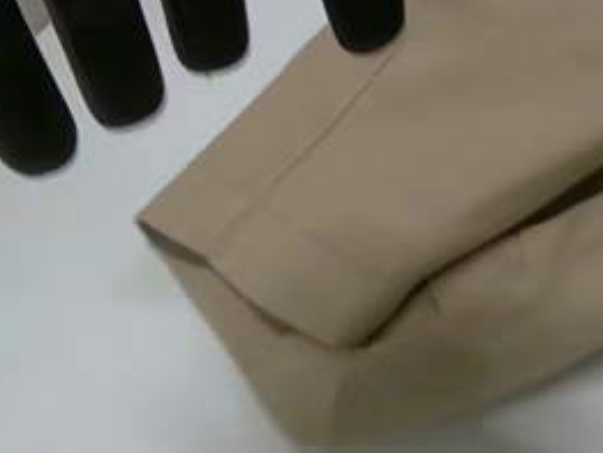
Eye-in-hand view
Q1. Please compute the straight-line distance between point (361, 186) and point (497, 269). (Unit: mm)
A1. about 71 millimetres

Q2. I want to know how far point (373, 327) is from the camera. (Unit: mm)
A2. about 292 millimetres

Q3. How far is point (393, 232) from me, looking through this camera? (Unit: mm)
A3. about 302 millimetres

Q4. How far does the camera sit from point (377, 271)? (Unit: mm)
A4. about 296 millimetres

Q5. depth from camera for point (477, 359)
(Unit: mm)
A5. about 259 millimetres

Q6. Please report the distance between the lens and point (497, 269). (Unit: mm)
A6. about 275 millimetres

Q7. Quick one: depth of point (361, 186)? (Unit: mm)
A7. about 328 millimetres

